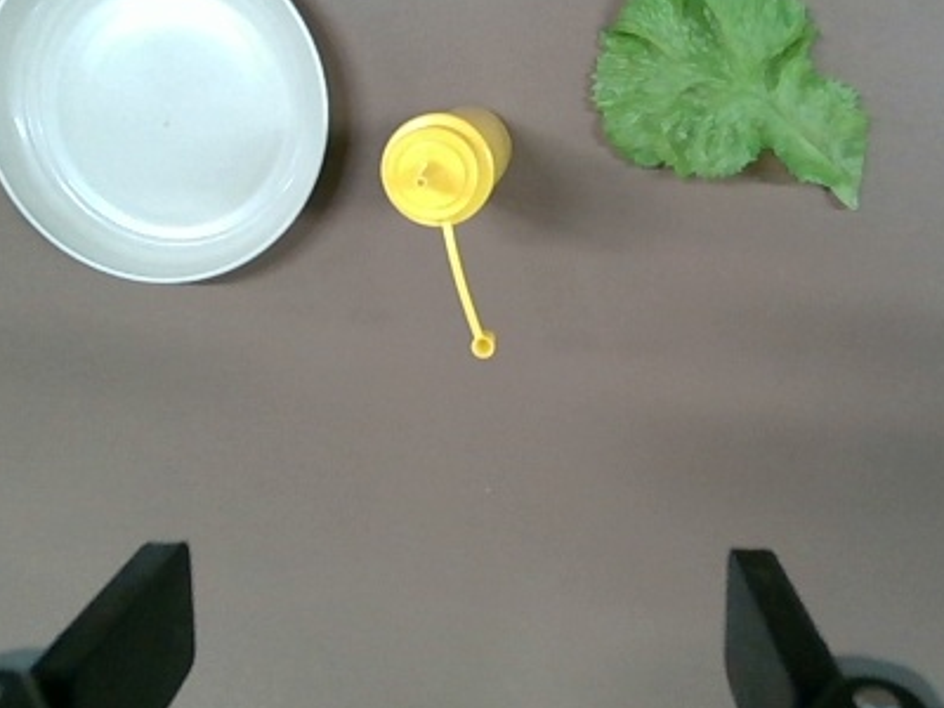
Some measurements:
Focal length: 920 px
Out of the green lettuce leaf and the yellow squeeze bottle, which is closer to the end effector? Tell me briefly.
It would be the yellow squeeze bottle.
